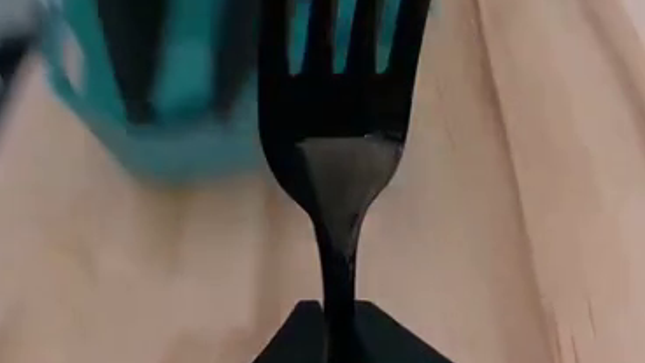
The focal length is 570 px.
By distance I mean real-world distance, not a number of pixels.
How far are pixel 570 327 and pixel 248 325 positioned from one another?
151mm

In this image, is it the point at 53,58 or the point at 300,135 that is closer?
the point at 300,135

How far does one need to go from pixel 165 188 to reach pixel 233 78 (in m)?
0.20

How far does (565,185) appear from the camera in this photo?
12.23 inches

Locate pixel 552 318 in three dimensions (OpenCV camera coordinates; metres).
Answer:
(0.107, 0.064, 0.264)

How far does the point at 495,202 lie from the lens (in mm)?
308

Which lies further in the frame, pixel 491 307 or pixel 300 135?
pixel 491 307

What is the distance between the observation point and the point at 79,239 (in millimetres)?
319

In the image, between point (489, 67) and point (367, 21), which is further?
point (489, 67)

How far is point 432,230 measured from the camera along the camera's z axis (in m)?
0.30

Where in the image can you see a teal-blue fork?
(337, 169)

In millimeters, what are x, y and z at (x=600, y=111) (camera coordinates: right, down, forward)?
(161, -40, 341)

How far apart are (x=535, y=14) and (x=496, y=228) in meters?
0.18

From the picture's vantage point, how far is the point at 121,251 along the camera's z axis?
31.1 centimetres

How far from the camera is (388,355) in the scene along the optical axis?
0.267 ft

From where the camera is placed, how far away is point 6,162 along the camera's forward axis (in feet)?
1.20

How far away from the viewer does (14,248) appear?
0.32 meters

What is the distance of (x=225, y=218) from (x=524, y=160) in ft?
0.56
